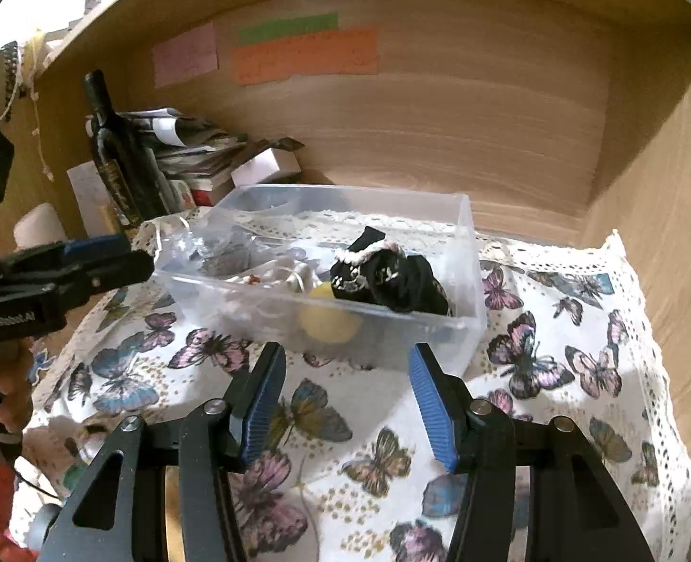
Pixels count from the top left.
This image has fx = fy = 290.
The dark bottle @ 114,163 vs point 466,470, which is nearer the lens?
point 466,470

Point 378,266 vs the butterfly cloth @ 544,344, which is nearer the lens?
point 378,266

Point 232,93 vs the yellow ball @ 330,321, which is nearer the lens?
the yellow ball @ 330,321

